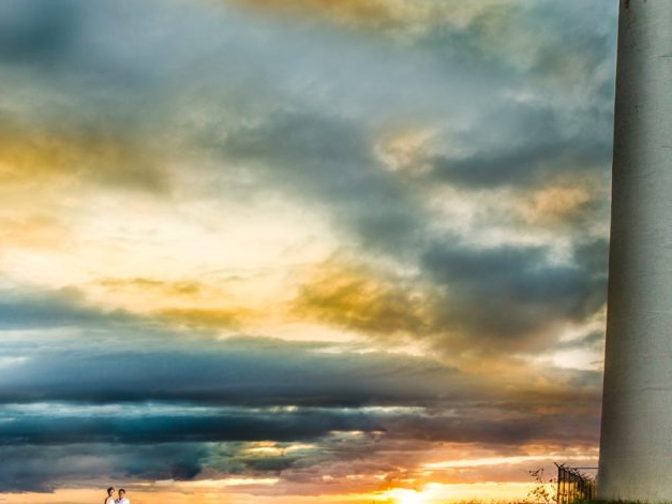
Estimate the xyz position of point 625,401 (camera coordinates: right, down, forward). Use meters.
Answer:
(6.78, 3.50, 21.33)

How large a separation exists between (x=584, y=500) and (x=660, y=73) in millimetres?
10487

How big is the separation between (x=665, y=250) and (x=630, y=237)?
2.89 ft

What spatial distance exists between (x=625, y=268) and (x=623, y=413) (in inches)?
135

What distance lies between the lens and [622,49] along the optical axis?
23.2 metres

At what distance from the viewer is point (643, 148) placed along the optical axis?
22.0 metres

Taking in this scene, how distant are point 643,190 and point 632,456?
6.29 meters

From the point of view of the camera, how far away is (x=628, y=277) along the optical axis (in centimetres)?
2174

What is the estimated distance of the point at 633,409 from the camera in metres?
21.1

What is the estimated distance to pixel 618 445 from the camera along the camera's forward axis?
2134cm

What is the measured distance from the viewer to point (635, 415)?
21094 millimetres

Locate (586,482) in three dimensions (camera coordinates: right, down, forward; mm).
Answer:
(6951, 6384, 25273)

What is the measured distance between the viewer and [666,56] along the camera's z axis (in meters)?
22.2

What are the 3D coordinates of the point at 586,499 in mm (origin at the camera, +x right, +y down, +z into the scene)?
(6048, 5970, 22006)

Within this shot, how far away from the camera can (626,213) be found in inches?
868

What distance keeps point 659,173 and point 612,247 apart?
2152mm

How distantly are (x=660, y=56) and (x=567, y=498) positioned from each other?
1169cm

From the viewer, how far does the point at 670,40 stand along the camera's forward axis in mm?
22306
